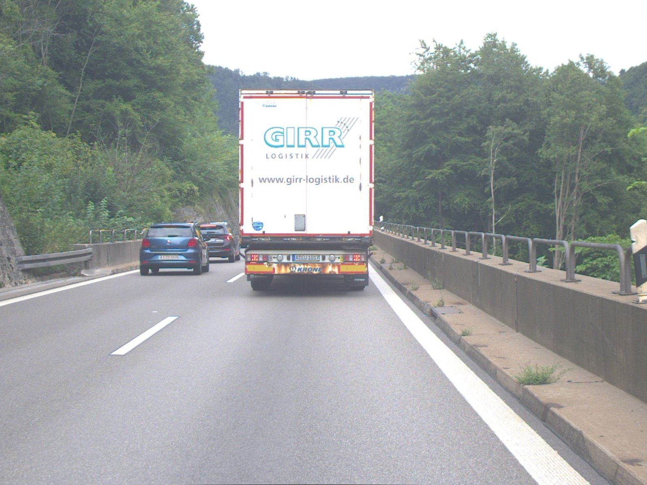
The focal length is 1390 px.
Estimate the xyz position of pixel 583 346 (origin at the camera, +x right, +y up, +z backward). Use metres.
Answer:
(2.43, -0.97, -13.01)

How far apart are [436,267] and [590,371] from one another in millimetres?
18933

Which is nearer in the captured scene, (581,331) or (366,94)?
(581,331)

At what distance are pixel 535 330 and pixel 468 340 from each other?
130cm

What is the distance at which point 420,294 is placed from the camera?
26156mm

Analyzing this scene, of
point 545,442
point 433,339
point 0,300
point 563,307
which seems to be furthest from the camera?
point 0,300

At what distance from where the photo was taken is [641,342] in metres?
10.5

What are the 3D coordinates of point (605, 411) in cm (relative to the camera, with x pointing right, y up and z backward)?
(205, -122, -1012)

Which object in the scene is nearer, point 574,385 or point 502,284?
point 574,385

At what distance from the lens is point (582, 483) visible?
26.8 ft

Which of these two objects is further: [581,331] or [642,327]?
[581,331]

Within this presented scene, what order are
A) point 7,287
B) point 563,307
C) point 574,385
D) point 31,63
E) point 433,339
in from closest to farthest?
point 574,385, point 563,307, point 433,339, point 7,287, point 31,63

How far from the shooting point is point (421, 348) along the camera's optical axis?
16.5 metres

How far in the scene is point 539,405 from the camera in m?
11.1

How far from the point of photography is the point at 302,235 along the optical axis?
25.5m

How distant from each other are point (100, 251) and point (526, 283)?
75.5 ft

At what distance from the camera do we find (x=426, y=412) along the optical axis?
11.1 metres

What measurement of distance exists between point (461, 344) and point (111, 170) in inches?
2080

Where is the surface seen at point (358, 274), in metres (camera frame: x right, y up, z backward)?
(0.65, -0.59, -25.80)

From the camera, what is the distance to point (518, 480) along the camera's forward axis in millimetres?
8352

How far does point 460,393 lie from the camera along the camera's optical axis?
1232 centimetres

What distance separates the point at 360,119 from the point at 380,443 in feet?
53.6

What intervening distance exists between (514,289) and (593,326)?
559 centimetres
